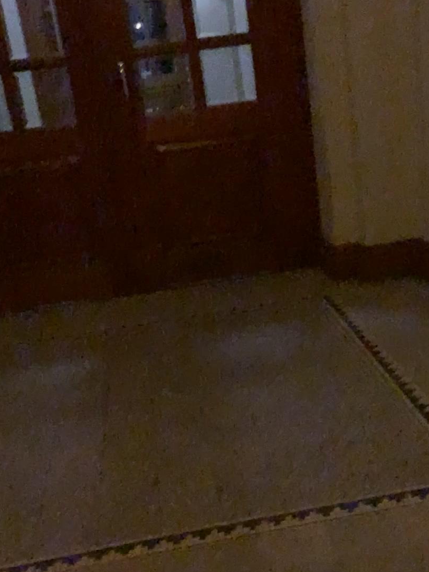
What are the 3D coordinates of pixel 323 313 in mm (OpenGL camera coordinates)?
(593, -147, -4559)

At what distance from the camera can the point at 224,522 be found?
8.64 feet

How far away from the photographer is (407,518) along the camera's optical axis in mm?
2488

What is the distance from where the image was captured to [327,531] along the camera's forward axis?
250 centimetres

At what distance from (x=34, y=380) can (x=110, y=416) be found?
2.29 feet

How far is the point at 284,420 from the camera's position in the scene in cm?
330

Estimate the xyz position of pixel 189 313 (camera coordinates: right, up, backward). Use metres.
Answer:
(-0.14, -0.16, -4.88)

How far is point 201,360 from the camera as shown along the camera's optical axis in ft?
13.4

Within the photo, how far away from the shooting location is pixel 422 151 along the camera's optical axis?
4748mm

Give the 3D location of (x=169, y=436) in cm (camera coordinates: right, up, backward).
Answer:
(-18, -59, -330)

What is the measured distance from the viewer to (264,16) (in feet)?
16.8

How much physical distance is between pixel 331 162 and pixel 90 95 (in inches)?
58.1

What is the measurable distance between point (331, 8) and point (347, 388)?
2239 mm

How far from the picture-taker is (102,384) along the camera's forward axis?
13.0ft

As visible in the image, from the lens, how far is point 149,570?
2440 millimetres
